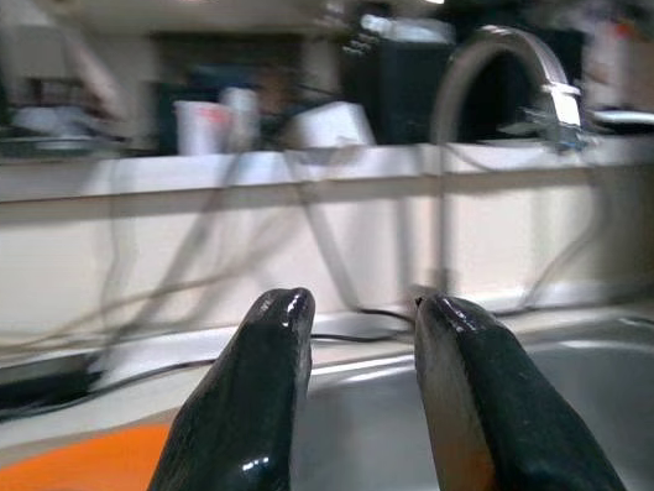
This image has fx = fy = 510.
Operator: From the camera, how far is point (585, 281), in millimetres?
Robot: 715 millimetres
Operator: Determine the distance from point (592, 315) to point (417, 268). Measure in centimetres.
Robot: 24.1 centimetres
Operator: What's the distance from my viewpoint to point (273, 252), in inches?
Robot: 23.4 inches
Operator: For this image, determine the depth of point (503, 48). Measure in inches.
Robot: 17.9 inches
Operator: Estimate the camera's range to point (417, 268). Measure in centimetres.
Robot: 64.7 centimetres
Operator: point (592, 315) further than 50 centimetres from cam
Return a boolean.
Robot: true
